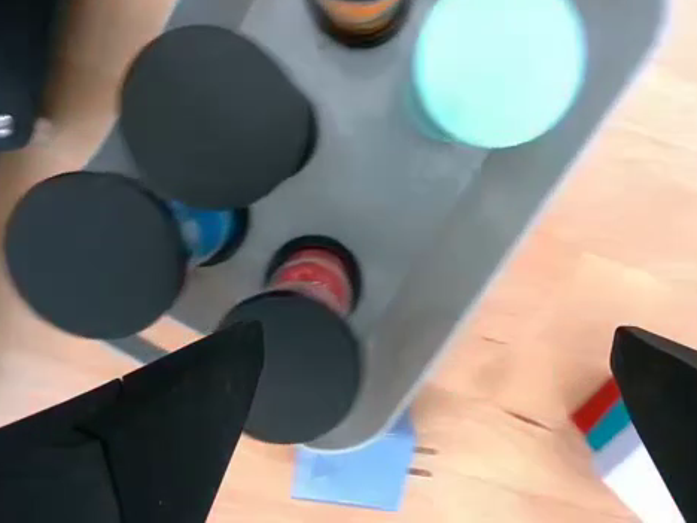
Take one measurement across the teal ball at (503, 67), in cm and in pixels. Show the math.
Physical span ≈ 4.6 cm
Edge pixels: (411, 67), (584, 67)
Apparent span = 584 − 411 = 173 px
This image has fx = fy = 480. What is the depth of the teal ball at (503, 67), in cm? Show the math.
Depth = focal length × physical span / apparent span = 480 × 4.6 / 173 = 12.8 cm
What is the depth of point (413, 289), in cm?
22.9
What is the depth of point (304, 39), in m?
0.213
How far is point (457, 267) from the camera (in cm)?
19.1
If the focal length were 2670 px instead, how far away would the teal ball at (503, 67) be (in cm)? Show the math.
Depth = focal length × physical span / apparent span = 2670 × 4.6 / 173 = 71.0 cm
